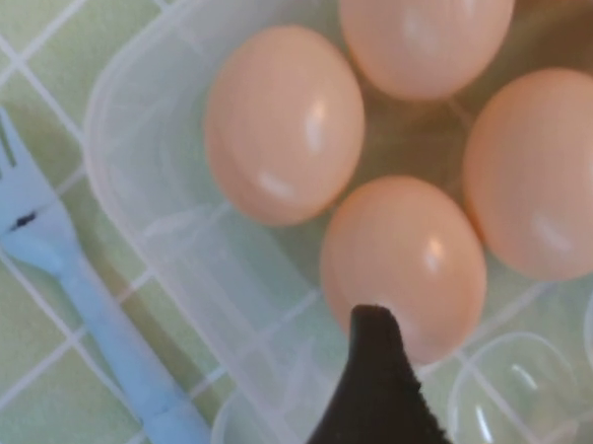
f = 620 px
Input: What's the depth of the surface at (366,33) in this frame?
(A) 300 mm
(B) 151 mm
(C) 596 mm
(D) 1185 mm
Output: (B) 151 mm
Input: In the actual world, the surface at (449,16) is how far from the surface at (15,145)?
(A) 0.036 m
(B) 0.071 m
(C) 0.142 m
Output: (C) 0.142 m
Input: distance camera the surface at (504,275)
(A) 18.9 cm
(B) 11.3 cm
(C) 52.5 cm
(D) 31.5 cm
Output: (A) 18.9 cm
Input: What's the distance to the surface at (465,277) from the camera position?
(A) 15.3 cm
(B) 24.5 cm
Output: (A) 15.3 cm
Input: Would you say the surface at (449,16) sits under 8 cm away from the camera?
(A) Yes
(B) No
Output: (B) No
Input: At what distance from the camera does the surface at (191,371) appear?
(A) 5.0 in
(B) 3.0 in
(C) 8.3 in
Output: (C) 8.3 in
